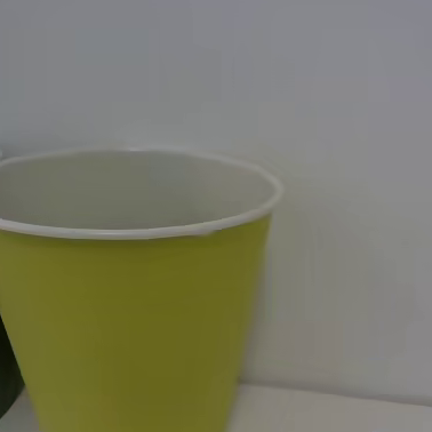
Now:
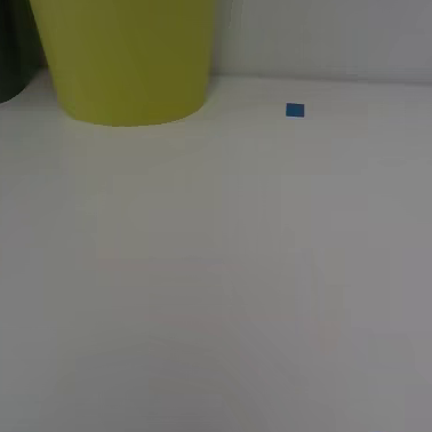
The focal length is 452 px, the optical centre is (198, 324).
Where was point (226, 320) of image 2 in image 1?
out of view
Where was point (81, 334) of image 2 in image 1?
out of view
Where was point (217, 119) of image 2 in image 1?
out of view
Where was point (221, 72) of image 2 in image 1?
[245, 377]
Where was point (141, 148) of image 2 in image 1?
out of view
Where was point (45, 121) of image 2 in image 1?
out of view
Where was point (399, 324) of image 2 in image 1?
out of view
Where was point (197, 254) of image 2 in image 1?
out of view
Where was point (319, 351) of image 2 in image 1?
out of view
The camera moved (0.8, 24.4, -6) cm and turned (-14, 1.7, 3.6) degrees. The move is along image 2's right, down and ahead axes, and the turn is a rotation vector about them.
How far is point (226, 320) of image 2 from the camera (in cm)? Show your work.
Match in image 1: out of view, so can't triangulate
Depth ≈ 24.1 cm
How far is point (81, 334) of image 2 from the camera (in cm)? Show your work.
Match in image 1: out of view, so can't triangulate
Depth ≈ 23.3 cm
